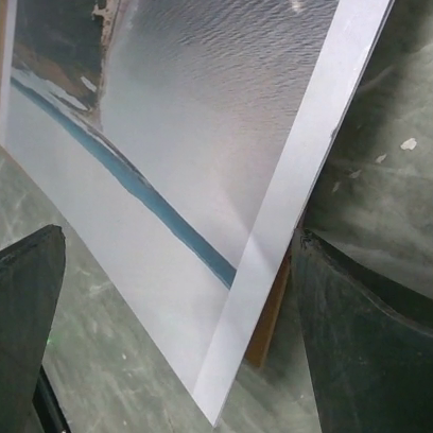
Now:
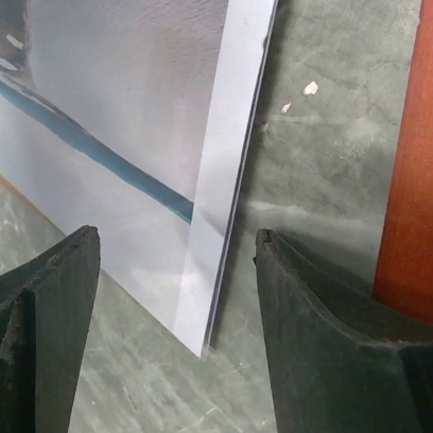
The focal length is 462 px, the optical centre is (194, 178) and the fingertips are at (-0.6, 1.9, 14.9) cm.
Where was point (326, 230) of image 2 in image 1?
[411, 276]
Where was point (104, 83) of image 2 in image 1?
[173, 138]
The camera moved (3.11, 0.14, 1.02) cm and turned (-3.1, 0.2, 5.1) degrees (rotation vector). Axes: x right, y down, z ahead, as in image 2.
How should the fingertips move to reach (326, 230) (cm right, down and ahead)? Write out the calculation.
In image 1: (411, 276)
Lens distortion: small
With the camera's turn undone = (411, 276) rotated by (3.1, -0.2, -5.1) degrees = (414, 231)
Shift in x = 414 − 326 = 88 px
Pixels from centre = 414 − 194 = 220 px
Depth = (focal length × move right − pixels from centre × move ahead) / shift = (462 × 3.11 − 220 × 1.02) / 88 = (1436.82 − 224.4) / 88 = 1212.42 / 88 = 13.8 cm
Right of the camera = (x − centre x) × depth / focal length = (326 − 194) × 13.8 / 462 = 3.9 cm
Down from the camera = (y − centre y) × depth / focal length = (230 − 178) × 13.8 / 462 = 1.6 cm
From the fingertips = (right, down, depth) − fingertips = (3.9, 1.6, 13.8) − (-0.6, 1.9, 14.9) = (4.5, -0.3, -1.1) cm
Would the fingertips close on that exact spot? maybe
